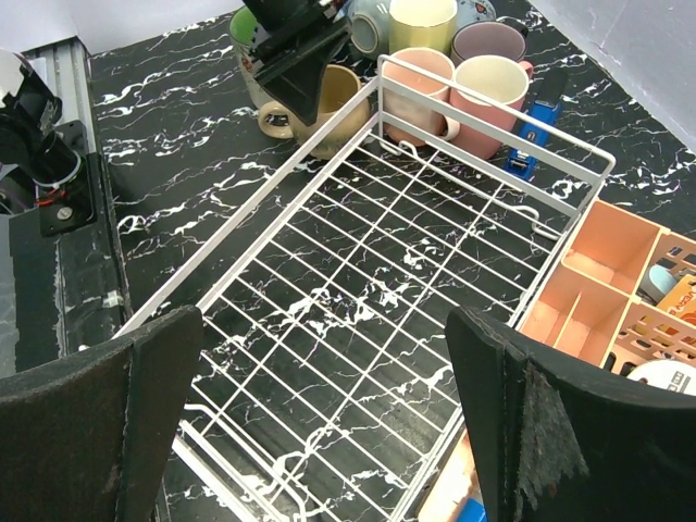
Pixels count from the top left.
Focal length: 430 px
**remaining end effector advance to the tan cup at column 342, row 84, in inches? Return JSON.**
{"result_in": 16.7}

